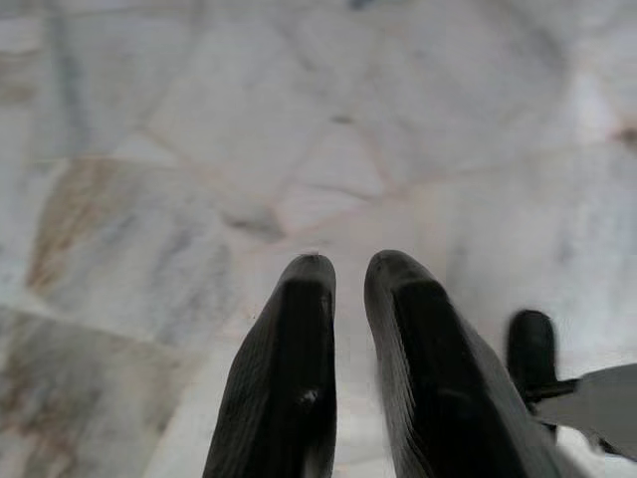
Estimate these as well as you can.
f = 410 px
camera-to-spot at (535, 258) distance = 64.6 centimetres.
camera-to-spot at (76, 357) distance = 76.7 centimetres.
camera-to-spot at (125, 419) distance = 72.7 centimetres.
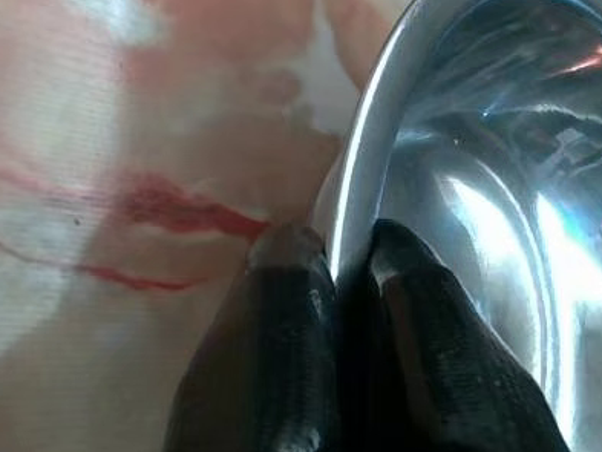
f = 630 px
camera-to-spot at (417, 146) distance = 16.8 centimetres.
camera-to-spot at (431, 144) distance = 17.2 centimetres.
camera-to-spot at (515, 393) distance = 6.5 centimetres.
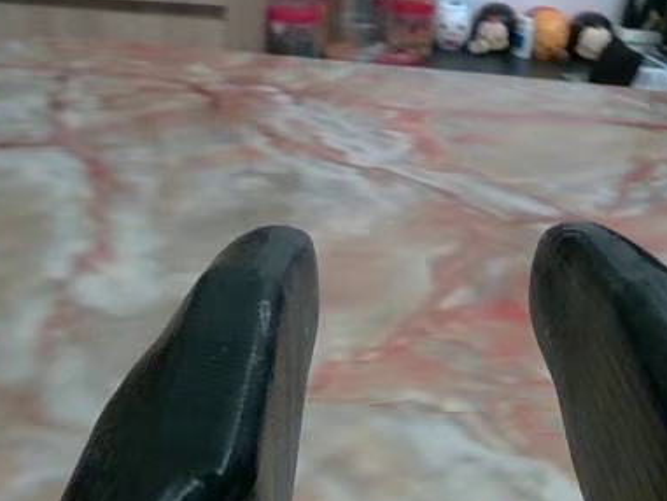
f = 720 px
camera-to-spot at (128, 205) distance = 48.3 centimetres.
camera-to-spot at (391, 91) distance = 76.0 centimetres.
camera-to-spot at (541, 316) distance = 9.9 centimetres.
